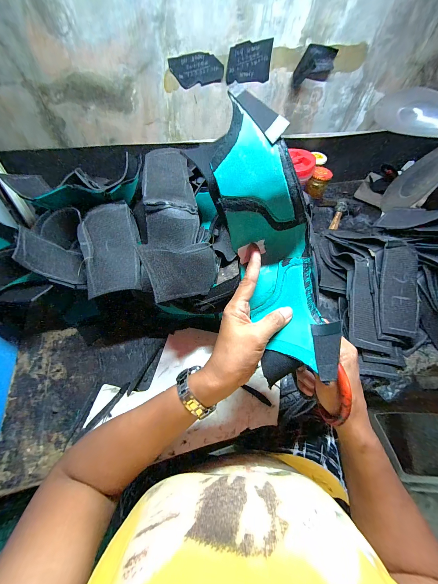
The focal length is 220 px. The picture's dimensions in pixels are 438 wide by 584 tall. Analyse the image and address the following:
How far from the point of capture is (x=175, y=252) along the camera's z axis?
0.341m

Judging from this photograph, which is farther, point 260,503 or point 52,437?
point 52,437

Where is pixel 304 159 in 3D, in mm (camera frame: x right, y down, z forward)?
(232, -361, 601)

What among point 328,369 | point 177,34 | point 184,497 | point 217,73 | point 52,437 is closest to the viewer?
point 328,369

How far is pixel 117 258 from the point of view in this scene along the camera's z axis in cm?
38.2

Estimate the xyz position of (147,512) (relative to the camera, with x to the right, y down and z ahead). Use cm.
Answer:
(-6.9, 21.2, 21.2)

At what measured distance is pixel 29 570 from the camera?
17.2cm

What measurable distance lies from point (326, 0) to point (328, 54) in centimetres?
8.3

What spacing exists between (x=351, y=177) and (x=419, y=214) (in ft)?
1.472

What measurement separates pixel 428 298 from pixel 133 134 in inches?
31.13

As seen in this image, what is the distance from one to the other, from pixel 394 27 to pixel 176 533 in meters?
0.982

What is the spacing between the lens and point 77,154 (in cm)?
56.7

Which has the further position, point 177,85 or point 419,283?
point 177,85

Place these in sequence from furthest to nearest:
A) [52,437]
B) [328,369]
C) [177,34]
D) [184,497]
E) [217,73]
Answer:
[217,73], [177,34], [52,437], [184,497], [328,369]

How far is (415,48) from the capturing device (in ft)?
1.786

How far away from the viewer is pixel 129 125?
0.554 metres

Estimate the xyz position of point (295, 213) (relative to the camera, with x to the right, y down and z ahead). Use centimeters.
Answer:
(8.3, -8.6, 24.1)

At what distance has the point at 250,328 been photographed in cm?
23.7

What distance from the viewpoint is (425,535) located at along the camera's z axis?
24.0 centimetres

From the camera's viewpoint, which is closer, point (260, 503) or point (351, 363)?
point (260, 503)

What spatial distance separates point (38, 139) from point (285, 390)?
2.608 ft

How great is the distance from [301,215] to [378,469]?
29.4cm

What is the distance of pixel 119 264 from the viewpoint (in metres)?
0.376
